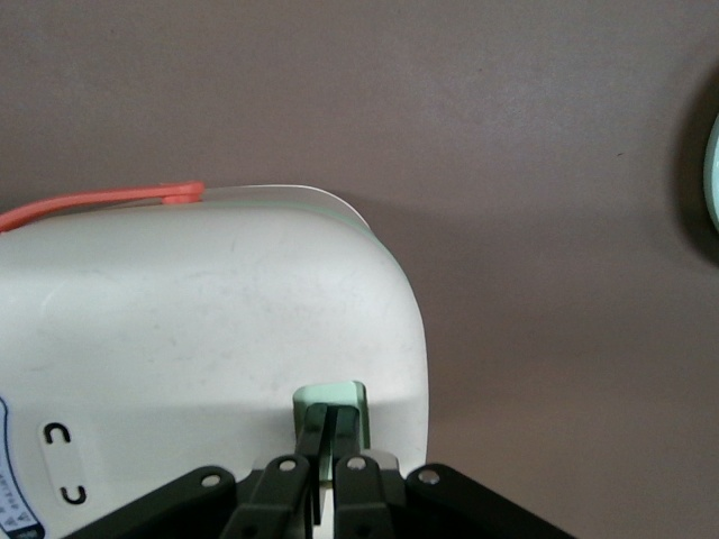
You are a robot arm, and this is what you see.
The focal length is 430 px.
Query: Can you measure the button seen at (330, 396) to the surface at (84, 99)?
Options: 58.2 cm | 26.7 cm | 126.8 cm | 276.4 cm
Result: 26.7 cm
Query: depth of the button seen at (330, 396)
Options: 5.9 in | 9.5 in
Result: 5.9 in
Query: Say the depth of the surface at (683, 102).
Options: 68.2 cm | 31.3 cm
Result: 31.3 cm
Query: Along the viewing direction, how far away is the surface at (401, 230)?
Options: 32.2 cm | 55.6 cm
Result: 32.2 cm
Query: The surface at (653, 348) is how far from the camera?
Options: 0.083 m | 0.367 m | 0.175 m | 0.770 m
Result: 0.367 m
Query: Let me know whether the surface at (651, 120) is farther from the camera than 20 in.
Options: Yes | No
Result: No
